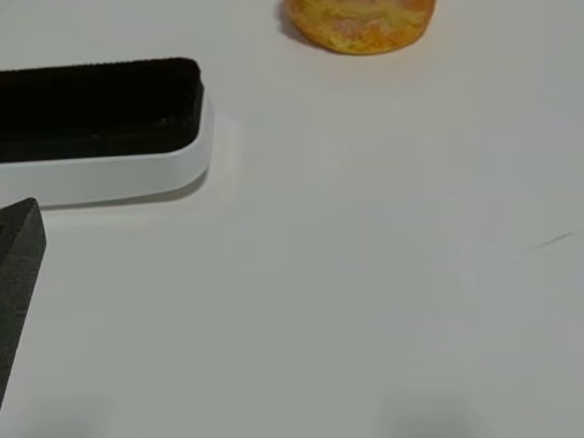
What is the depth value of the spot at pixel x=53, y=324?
24.5 cm
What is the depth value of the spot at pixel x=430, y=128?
31.9 cm
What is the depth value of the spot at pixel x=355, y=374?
22.4 cm
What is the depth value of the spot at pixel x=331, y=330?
23.8 cm
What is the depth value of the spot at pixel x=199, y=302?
25.0 cm
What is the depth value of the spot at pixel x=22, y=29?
41.4 cm
